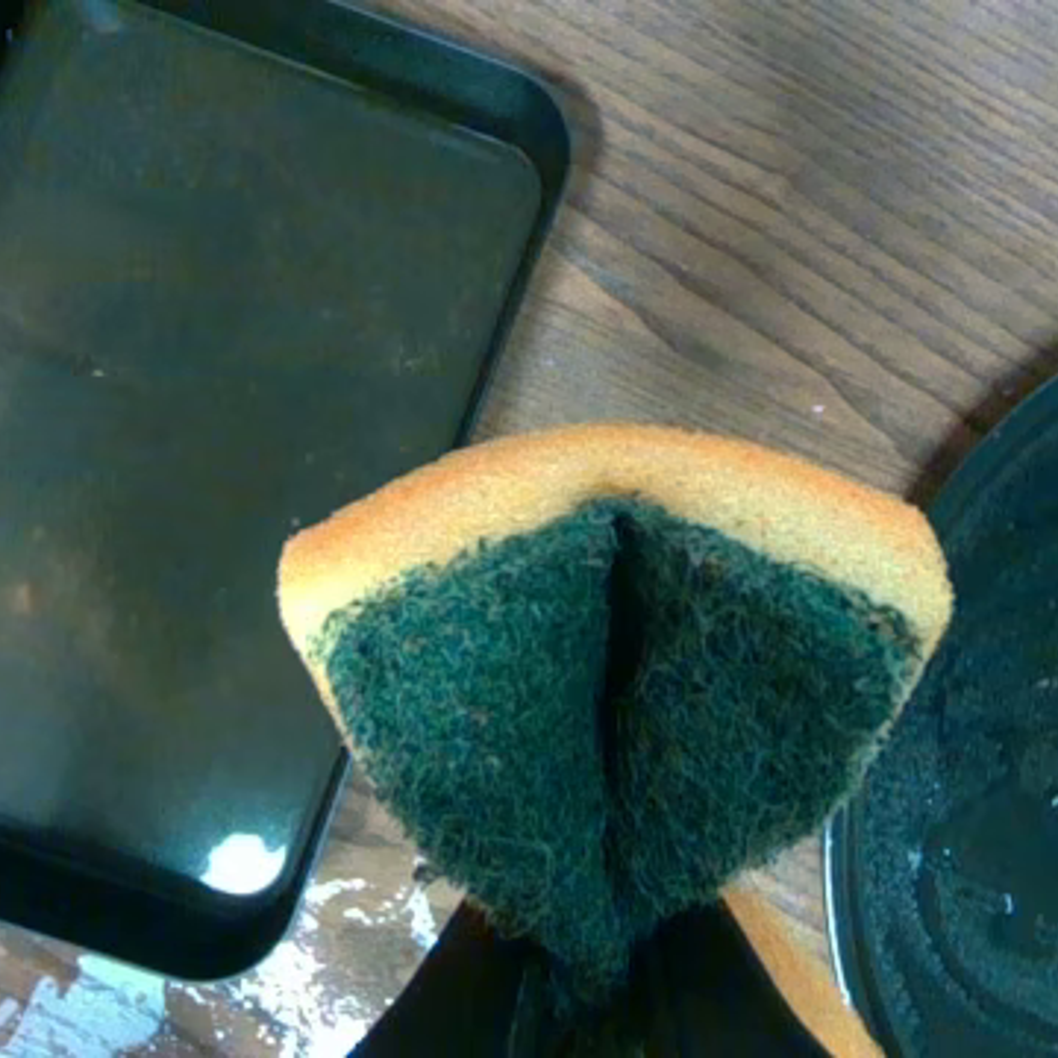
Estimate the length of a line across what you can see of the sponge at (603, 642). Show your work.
Actual size ≈ 3.8 cm
Opposite edges: (395, 812), (814, 471)
Size in pixels = √((814 - 395)² + (812 - 471)²) = 540 px
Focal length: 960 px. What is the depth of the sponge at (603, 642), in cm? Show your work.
Distance from the camera = focal length · actual size / size in pixels = 960 · 3.8 / 540 = 6.8 cm
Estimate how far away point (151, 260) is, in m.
0.297
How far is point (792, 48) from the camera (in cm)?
32.0
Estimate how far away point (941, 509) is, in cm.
30.7
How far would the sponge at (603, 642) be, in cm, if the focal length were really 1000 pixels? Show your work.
Distance from the camera = focal length · actual size / size in pixels = 1000 · 3.8 / 540 = 7.0 cm
